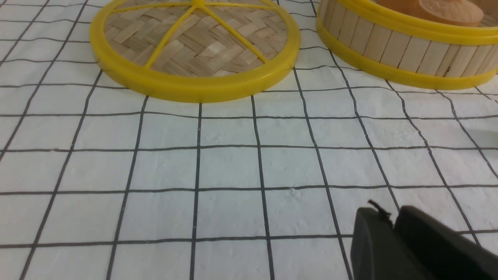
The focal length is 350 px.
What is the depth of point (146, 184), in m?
0.25
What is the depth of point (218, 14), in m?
0.36
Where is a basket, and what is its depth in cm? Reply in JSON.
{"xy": [409, 51], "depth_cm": 34.0}
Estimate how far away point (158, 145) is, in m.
0.27
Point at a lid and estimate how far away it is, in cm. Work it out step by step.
Position in the image: (194, 51)
Edge pixels: (93, 51), (298, 51)
Apparent size = 298 − 93 = 205 px
True size ≈ 19.8 cm
Depth = focal length × true size ÷ apparent size = 350 × 19.8 ÷ 205 = 33.8 cm
